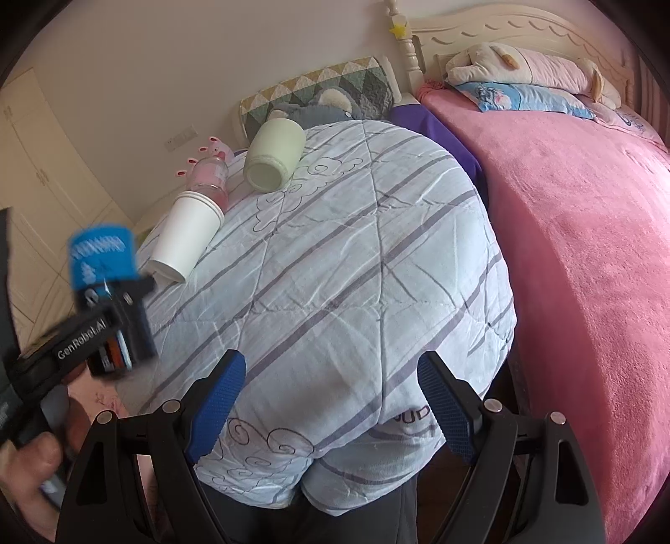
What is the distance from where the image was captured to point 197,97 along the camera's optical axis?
971 mm

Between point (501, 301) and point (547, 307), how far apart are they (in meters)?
0.216

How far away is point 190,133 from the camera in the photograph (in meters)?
1.148

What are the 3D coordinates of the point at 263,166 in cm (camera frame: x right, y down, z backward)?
(-8.3, -15.0, -29.0)

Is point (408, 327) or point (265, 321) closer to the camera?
point (408, 327)

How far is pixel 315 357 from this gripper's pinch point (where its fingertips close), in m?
0.031

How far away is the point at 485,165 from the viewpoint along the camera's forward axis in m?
0.483

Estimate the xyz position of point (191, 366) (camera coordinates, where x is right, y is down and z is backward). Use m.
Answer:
(-0.116, 0.066, -0.188)

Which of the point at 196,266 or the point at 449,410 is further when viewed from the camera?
the point at 196,266

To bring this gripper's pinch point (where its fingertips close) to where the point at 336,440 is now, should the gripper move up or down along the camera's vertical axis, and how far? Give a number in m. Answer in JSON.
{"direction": "down", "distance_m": 0.059}

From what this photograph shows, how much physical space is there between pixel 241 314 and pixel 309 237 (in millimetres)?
90

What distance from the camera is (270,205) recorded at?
0.299 m

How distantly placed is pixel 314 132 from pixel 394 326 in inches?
16.21

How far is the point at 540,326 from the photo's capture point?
0.339m

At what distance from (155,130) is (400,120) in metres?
1.411

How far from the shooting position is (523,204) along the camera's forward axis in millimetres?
373

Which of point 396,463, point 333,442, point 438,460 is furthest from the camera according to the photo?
point 438,460

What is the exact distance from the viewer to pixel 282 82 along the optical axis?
2.936 ft

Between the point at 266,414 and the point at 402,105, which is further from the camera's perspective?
the point at 402,105

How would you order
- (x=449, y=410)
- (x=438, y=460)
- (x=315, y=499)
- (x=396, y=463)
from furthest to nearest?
(x=438, y=460) → (x=315, y=499) → (x=396, y=463) → (x=449, y=410)

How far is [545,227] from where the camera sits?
32.4 centimetres

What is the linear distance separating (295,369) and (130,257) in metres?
0.147

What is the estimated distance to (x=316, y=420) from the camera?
5.52 inches

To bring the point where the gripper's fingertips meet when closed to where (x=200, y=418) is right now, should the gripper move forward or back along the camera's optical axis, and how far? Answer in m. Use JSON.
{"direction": "back", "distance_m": 0.061}

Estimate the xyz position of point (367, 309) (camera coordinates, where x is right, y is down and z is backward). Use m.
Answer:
(0.024, 0.015, -0.166)

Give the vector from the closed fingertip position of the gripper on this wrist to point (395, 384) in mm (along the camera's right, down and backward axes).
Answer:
(37, 20, -11)

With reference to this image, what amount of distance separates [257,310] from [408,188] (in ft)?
0.588
